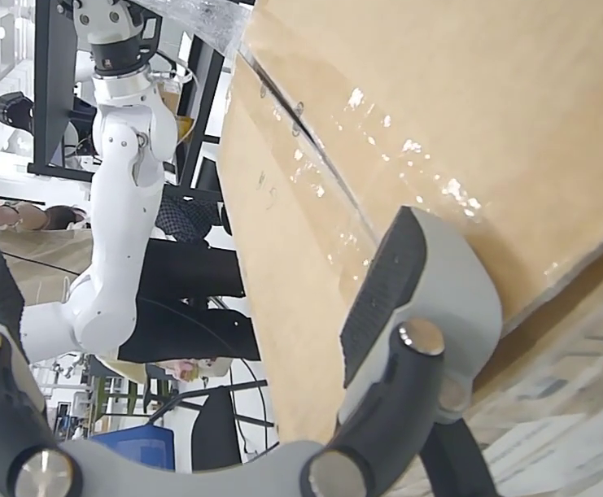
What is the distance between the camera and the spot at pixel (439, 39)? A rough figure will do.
Roughly 0.12 meters from the viewpoint.
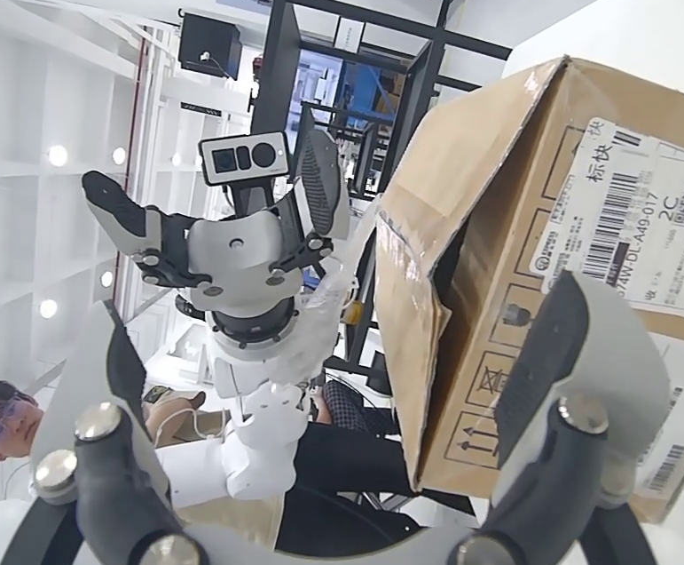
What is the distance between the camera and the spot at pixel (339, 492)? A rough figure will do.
Roughly 0.97 meters from the viewpoint.
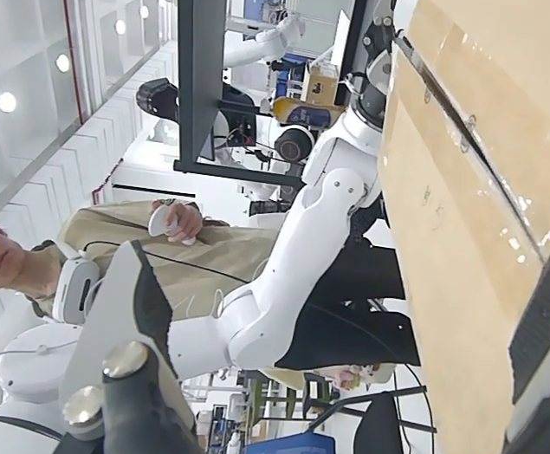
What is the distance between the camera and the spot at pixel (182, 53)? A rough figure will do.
Roughly 0.75 meters from the viewpoint.
